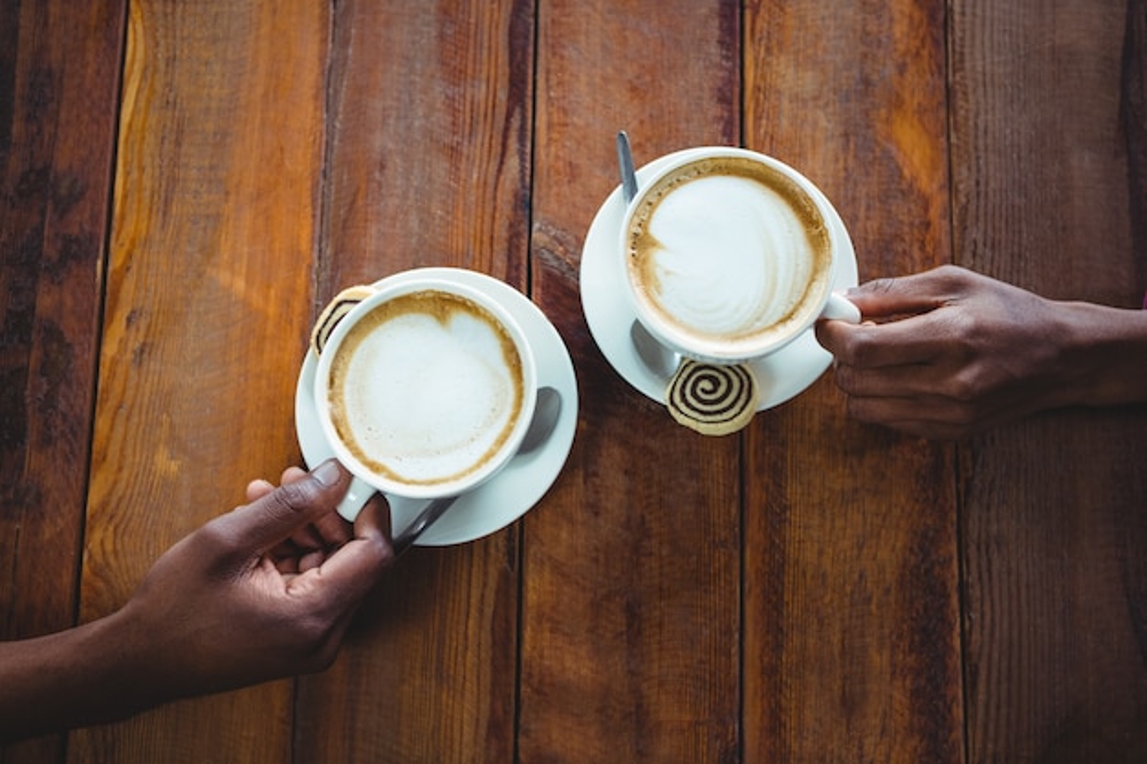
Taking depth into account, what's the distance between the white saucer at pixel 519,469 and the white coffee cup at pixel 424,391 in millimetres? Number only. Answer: 71
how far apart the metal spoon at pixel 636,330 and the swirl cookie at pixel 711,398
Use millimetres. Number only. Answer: 55
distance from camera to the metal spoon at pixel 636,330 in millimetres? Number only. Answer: 799
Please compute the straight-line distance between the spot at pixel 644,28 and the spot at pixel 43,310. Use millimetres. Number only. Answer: 382
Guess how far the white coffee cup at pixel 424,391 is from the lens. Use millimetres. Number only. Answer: 769
